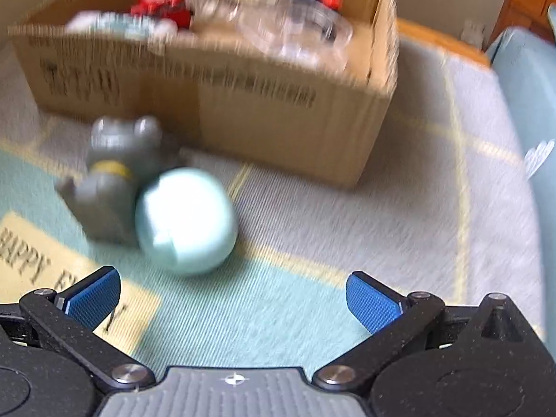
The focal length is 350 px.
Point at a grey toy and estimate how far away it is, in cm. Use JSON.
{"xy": [129, 153], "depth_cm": 17.7}
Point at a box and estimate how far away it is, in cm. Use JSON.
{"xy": [213, 91], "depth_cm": 18.4}
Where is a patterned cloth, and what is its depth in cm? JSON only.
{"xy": [438, 215], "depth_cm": 20.0}
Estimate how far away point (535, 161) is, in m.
0.571
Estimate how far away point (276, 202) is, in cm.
20.5
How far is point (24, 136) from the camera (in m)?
0.238
